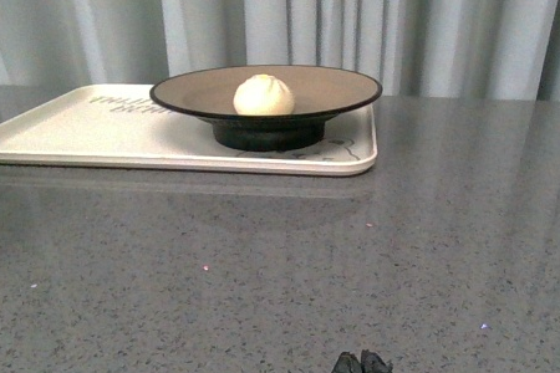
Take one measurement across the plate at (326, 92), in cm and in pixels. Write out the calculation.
Real size ≈ 16.7 cm
Opposite edges: (166, 108), (360, 108)
Apparent size = 360 − 166 = 194 px
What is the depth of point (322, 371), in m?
0.223
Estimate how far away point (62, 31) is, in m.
0.711
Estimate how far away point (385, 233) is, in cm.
33.8
